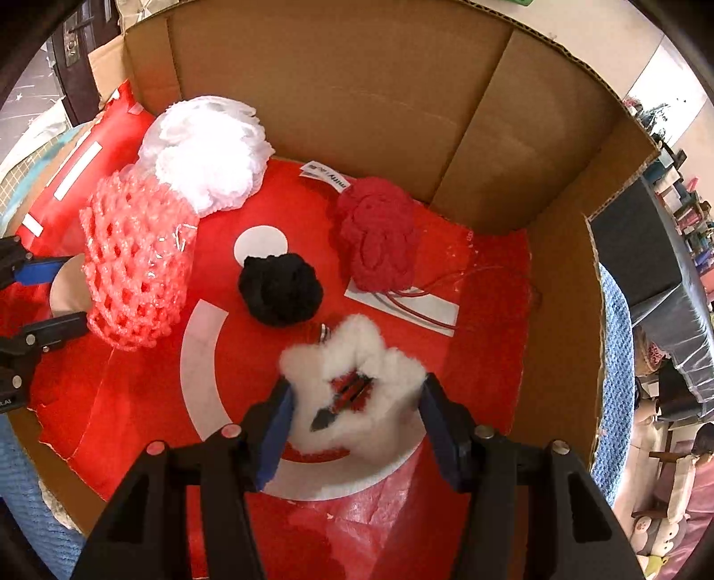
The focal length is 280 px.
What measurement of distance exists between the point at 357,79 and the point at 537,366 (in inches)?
6.71

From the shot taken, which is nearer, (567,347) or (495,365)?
(567,347)

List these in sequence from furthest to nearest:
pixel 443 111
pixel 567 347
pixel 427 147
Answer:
pixel 427 147, pixel 443 111, pixel 567 347

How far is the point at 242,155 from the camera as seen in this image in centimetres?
12.4

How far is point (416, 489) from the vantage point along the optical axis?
11.4cm

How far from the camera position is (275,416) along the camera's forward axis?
0.272 ft

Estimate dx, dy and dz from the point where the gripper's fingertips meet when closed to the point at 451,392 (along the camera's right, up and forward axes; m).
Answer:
(0.049, -0.007, 0.005)

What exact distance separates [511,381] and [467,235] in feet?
0.339

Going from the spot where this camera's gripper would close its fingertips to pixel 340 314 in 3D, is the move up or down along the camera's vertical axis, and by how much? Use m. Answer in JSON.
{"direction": "up", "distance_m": 0.034}

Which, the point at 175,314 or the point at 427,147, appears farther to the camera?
the point at 427,147

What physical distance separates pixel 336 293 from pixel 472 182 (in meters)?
0.106

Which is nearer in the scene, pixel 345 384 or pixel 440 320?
pixel 345 384

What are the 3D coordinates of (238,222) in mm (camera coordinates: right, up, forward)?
(-74, 54, 151)

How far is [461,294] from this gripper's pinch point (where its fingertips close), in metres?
0.082

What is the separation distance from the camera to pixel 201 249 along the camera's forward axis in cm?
14.2

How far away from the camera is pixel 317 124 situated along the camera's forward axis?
141mm

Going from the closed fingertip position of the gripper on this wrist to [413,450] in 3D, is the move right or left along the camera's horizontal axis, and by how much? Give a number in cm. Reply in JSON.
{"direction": "right", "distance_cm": 2.7}

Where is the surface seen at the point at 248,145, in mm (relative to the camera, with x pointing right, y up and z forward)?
(-61, 92, 125)

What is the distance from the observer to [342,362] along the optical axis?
0.115m

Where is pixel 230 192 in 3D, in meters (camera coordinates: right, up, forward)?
(-0.072, 0.066, 0.132)

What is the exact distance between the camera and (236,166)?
0.407ft

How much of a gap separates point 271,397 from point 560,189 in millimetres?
184

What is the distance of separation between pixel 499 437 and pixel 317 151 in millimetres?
186

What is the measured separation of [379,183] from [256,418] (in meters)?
0.132

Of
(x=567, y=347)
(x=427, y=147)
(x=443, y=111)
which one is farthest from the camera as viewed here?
(x=427, y=147)

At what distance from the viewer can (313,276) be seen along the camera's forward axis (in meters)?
0.121

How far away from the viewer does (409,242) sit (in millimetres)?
138
